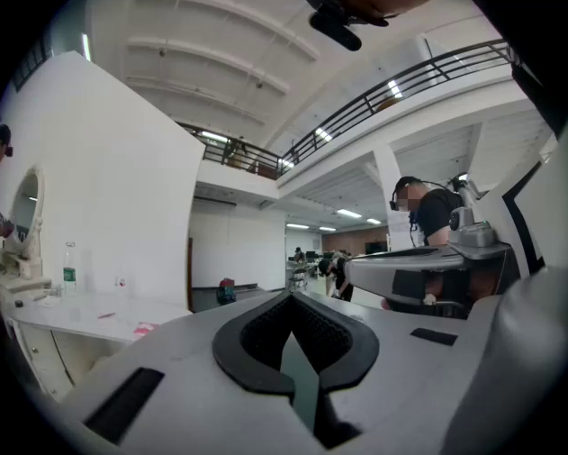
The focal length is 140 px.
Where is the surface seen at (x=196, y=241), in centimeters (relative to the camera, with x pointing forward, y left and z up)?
(283.5, 201.7, -31.9)

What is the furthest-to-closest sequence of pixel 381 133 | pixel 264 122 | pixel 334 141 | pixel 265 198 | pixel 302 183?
1. pixel 264 122
2. pixel 265 198
3. pixel 302 183
4. pixel 334 141
5. pixel 381 133

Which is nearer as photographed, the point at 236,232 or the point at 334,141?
the point at 334,141

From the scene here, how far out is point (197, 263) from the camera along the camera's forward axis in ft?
9.139

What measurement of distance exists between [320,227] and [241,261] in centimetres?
302.8

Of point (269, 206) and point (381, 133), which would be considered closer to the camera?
point (381, 133)

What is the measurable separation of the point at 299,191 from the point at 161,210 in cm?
219.2

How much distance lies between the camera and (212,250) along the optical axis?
3.024 meters

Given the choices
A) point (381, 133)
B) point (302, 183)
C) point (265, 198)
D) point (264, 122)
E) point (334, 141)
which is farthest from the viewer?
point (264, 122)

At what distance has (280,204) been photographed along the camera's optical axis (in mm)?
3542

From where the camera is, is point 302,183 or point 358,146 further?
point 302,183

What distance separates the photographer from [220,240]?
10.378 feet

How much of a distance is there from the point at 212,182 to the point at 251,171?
984mm

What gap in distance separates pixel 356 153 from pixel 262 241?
10.157 ft

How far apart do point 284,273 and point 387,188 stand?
3625 millimetres

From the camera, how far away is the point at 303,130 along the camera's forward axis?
365.9 centimetres

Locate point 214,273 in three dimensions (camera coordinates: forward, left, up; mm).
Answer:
(2975, 1658, -1103)

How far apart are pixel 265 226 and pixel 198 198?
1909 mm

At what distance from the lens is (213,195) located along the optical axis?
10.058ft

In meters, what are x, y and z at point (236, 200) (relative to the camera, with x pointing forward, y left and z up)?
(3.422, 1.254, 0.707)

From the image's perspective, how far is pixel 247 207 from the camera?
364.7 centimetres

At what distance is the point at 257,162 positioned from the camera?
3.040 meters

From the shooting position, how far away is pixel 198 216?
2.916m
